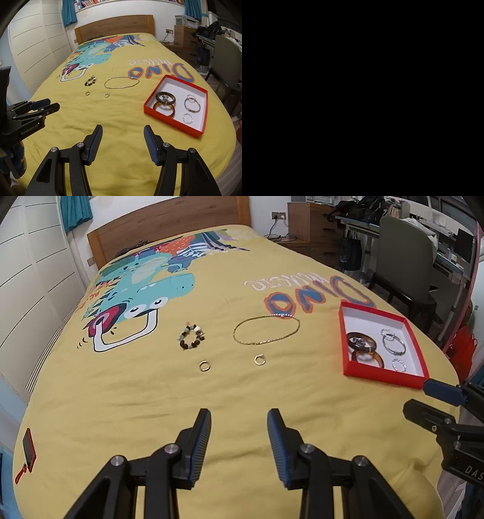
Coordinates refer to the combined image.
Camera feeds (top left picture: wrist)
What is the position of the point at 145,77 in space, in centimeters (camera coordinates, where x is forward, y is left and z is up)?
(41.8, -10.4, 11.8)

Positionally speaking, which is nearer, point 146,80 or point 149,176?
point 149,176

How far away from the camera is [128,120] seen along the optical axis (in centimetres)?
28.0

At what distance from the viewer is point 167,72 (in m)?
0.415

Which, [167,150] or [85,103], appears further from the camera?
[85,103]

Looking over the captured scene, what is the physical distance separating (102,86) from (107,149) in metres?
0.277

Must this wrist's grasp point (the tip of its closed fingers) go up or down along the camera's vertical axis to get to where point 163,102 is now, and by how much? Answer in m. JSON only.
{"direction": "up", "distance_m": 0.038}

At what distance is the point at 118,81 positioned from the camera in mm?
424

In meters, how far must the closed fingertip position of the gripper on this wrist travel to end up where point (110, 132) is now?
0.143

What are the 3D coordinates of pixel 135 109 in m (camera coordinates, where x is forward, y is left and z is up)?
(0.306, -0.040, -0.021)

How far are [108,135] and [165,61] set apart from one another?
1.793 ft

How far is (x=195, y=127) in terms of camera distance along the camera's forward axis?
0.219m

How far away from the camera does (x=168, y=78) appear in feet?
1.181

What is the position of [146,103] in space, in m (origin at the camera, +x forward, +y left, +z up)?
(0.291, -0.076, -0.004)

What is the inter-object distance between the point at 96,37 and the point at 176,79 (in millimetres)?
1763

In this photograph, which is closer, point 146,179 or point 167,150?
point 167,150

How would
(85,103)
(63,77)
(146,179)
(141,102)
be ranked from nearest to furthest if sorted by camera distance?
(146,179) < (141,102) < (85,103) < (63,77)

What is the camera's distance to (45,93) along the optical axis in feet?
1.690

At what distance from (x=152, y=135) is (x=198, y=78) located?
0.523 metres

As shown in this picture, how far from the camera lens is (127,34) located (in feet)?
3.970

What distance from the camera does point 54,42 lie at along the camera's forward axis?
1086mm

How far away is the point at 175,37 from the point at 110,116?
2.018 meters

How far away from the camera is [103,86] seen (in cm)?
41.2

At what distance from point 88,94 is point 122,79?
174mm

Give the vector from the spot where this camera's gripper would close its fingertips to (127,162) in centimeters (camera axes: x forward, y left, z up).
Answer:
(6.1, -0.9, -10.5)

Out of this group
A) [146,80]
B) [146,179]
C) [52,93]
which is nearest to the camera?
[146,179]

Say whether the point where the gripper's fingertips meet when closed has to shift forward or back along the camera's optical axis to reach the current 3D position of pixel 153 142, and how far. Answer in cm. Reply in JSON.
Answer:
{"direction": "back", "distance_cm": 5.0}
